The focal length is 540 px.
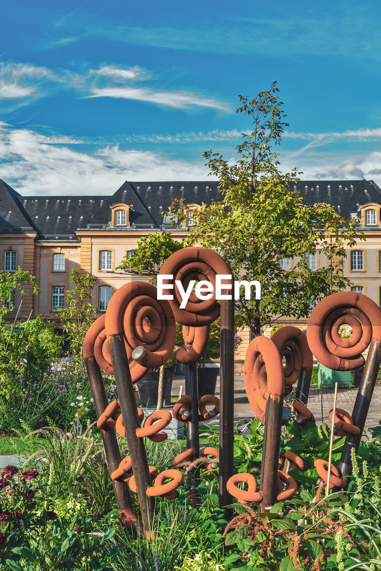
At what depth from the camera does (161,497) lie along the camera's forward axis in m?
3.54

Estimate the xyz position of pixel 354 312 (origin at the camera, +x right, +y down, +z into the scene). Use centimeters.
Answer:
(106, 17, 344)

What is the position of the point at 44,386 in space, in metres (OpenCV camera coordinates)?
(-2.47, 1.71, 9.19)

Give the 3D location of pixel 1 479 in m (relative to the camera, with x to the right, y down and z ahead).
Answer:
(-0.97, 0.99, 2.77)

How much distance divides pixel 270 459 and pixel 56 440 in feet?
7.20

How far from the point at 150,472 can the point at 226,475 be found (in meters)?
0.48

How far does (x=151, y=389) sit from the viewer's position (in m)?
11.8

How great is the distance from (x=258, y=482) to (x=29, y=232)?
1588 inches

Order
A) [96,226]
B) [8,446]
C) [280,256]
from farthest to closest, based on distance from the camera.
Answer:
[96,226] → [280,256] → [8,446]

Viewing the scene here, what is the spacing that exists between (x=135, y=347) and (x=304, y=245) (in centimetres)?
730

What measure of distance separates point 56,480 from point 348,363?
7.27ft

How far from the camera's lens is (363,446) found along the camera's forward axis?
4239 mm

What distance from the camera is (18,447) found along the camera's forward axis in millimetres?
7413

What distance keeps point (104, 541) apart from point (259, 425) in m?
1.75

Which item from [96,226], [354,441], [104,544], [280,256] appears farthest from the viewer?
[96,226]

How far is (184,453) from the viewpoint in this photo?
357 centimetres

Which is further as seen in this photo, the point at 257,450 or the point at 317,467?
the point at 257,450

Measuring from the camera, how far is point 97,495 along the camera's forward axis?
12.7 feet

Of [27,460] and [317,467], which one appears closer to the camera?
[317,467]

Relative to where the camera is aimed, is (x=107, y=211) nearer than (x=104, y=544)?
No

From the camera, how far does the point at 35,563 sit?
2.24 m

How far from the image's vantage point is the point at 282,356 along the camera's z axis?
339 cm

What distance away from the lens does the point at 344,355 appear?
11.0ft
